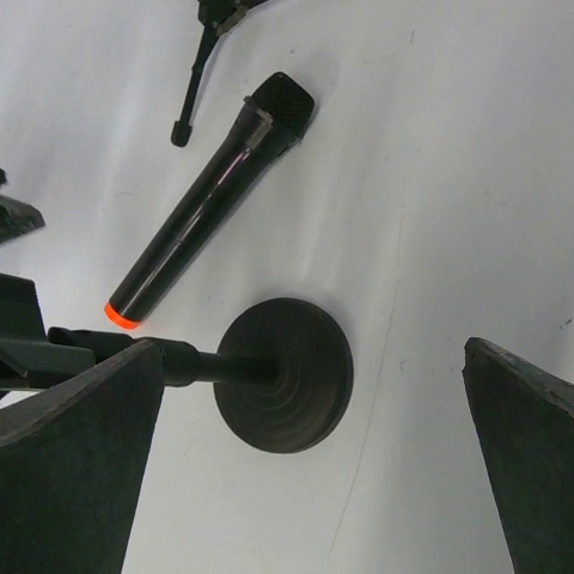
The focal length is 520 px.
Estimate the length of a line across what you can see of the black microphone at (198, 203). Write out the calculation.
True span: about 24.0 cm
Edges: (105, 313), (300, 86)
Apparent span = sqrt((300 - 105)^2 + (313 - 86)^2) = 299 px
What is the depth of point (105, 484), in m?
0.107
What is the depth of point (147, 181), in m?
0.479
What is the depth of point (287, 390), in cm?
35.2
